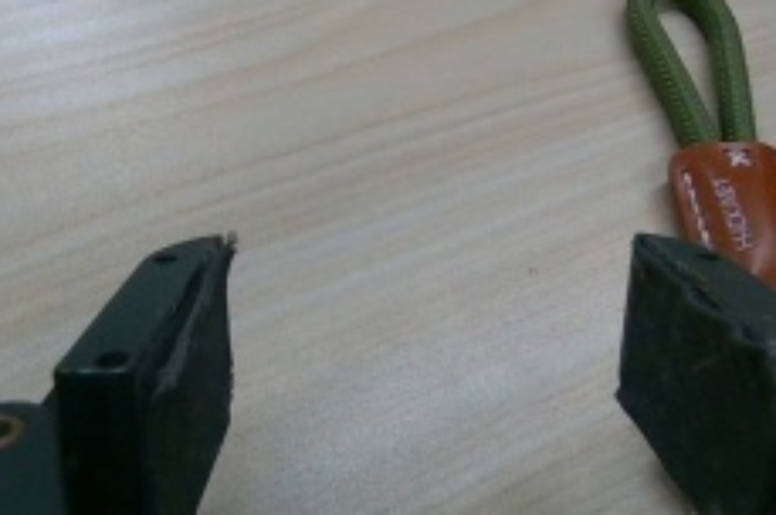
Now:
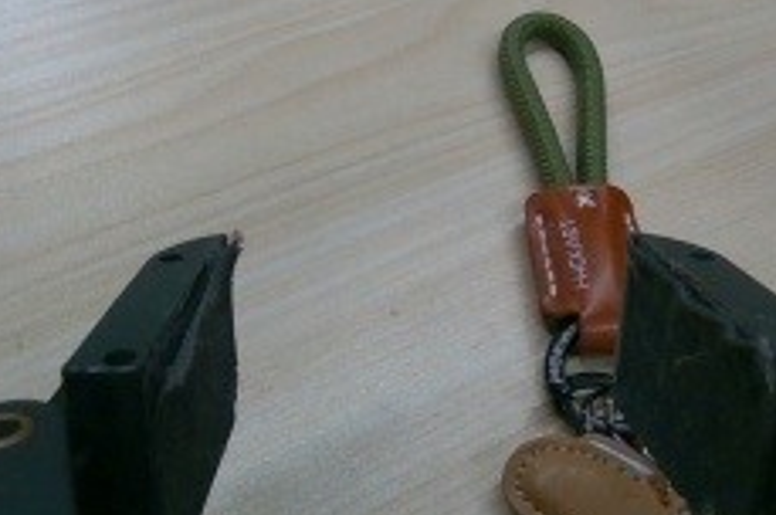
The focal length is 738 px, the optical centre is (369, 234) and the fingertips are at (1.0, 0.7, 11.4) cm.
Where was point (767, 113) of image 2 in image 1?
out of view
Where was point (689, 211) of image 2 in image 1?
out of view
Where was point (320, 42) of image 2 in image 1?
out of view
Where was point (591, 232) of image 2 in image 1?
[750, 191]
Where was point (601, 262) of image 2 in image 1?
[762, 222]
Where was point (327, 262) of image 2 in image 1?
[457, 216]
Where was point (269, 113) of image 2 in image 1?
[385, 63]
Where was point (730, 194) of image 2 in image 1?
out of view
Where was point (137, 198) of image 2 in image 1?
[246, 144]
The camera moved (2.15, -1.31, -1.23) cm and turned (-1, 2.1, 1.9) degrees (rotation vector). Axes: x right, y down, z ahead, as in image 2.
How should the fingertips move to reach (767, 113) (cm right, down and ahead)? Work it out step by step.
In image 1: out of view, so can't triangulate
Estimated depth ≈ 20.6 cm
Right of the camera = (x - centre x) × depth / focal length = (767 - 369) × 20.6 / 738 = 11.1 cm
Down from the camera = (y - centre y) × depth / focal length = (113 - 234) × 20.6 / 738 = -3.4 cm
Offset = (right, down, depth) - fingertips = (11.1, -3.4, 20.6) - (1.0, 0.7, 11.4) = (10.1, -4.1, 9.2) cm
Between the fingers? no
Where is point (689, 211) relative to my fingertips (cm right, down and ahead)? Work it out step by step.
In image 1: out of view, so can't triangulate
Estimated depth ≈ 18.2 cm
Right of the camera = (x - centre x) × depth / focal length = (689 - 369) × 18.2 / 738 = 7.9 cm
Down from the camera = (y - centre y) × depth / focal length = (211 - 234) × 18.2 / 738 = -0.6 cm
Offset = (right, down, depth) - fingertips = (7.9, -0.6, 18.2) - (1.0, 0.7, 11.4) = (6.9, -1.3, 6.8) cm
Between the fingers? no
